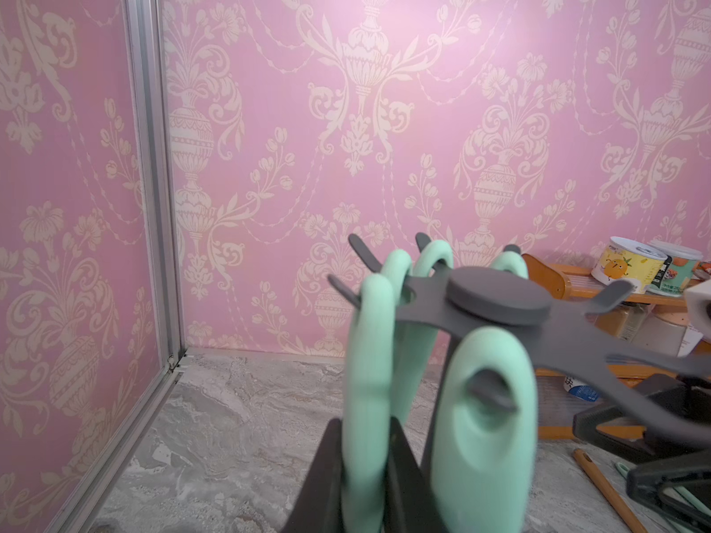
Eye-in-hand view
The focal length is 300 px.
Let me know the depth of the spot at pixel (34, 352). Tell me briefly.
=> Maybe 340 millimetres.
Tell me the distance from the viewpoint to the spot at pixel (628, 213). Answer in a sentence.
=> I'd estimate 600 millimetres.
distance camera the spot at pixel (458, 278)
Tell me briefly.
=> Around 84 millimetres.
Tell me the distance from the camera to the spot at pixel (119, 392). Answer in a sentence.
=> It's roughly 502 millimetres from the lens.
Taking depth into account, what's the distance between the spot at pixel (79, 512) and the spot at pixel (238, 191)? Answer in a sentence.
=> My estimate is 461 millimetres.
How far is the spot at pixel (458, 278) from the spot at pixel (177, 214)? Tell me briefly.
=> Around 597 millimetres.
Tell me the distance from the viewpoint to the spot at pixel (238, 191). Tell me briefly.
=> Approximately 546 millimetres.
